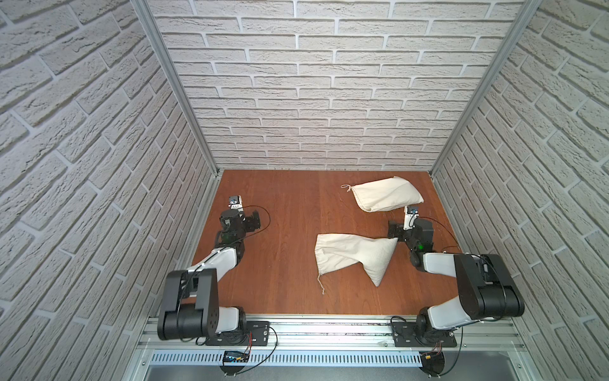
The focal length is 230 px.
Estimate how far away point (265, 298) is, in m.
0.83
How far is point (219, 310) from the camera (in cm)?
48.3
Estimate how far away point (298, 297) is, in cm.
83.3
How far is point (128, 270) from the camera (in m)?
0.69
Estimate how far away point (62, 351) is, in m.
0.51
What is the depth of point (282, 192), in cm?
114.0
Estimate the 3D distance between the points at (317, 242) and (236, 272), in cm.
33.7
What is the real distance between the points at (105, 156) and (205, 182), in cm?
58.4
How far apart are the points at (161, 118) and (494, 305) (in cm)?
109.0
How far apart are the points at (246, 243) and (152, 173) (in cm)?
42.8
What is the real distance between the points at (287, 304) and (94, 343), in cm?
52.1
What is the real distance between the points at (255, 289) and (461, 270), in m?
0.67
